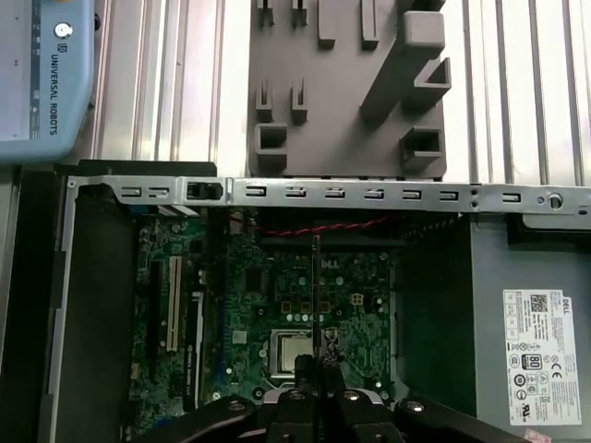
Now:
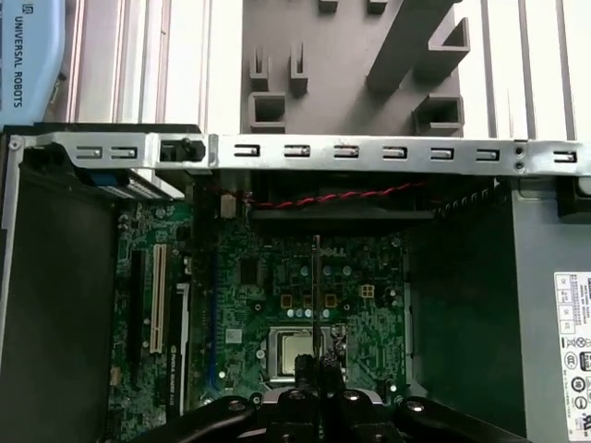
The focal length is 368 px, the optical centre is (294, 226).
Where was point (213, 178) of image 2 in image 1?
[228, 209]
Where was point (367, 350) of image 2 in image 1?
[357, 350]
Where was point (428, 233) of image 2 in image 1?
[411, 250]
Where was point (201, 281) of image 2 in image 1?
[213, 289]
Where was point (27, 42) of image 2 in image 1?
[61, 78]
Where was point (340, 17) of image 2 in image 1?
[337, 52]
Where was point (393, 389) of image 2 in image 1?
[378, 385]
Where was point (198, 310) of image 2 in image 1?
[210, 315]
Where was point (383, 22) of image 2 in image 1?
[375, 58]
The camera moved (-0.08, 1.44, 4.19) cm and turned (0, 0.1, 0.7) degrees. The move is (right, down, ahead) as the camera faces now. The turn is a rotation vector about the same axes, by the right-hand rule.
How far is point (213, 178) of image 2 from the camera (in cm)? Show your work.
Same point in image 1: (228, 209)
Lens distortion: small
Without the rotation = (228, 209) rotated by (0, -0.1, -0.7) degrees = (227, 210)
Parallax in y = 210 - 178 = 32 px
Pixels from centre = 210 - 226 = -16 px
Depth = (focal length * move down - pixels from centre * move ahead) / parallax = (368 * 1.44 - (-16) * 4.19) / 32 = (529.92 - (-67.04)) / 32 = 596.96 / 32 = 18.7 cm
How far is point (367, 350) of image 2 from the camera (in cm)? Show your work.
Same point in image 1: (357, 350)
Lens distortion: small
Without the rotation = (357, 350) rotated by (0, -0.1, -0.7) degrees = (358, 349)
Parallax in x = 358 - 367 = -9 px, too small to triangulate
Depth ~ 30.7 cm
